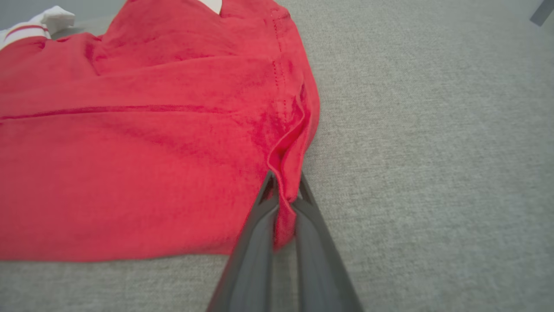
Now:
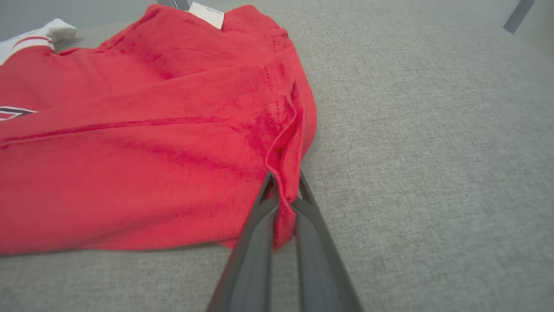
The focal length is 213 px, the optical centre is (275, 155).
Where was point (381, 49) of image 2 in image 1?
[413, 47]
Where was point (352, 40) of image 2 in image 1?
[379, 37]
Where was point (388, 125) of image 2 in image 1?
[430, 139]
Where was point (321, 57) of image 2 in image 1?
[346, 56]
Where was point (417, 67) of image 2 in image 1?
[457, 70]
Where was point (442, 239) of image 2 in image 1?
[500, 286]
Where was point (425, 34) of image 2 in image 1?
[461, 33]
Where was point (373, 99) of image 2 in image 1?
[409, 106]
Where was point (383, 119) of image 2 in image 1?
[423, 132]
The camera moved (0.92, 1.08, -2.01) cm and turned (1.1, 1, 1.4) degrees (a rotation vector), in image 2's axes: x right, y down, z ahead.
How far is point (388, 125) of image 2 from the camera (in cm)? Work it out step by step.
Match in image 1: (430, 139)
Lens distortion: small
Corrected for the turn = (430, 139) rotated by (-1.1, -1, -1.4) degrees = (424, 140)
Shift in x = 424 - 388 = 36 px
Pixels from centre = 424 - 275 = 149 px
Depth = (focal length * move right - pixels from centre * move ahead) / shift = (213 * 0.92 - 149 * (-2.01)) / 36 = (195.96 - (-299.49)) / 36 = 495.45 / 36 = 13.8 cm
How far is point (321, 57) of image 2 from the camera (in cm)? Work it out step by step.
Match in image 1: (346, 56)
Lens distortion: small
Corrected for the turn = (346, 56) rotated by (-1.1, -1, -1.4) degrees = (339, 60)
Shift in x = 339 - 321 = 18 px
Pixels from centre = 339 - 275 = 64 px
Depth = (focal length * move right - pixels from centre * move ahead) / shift = (213 * 0.92 - 64 * (-2.01)) / 18 = (195.96 - (-128.64)) / 18 = 324.6 / 18 = 18.0 cm
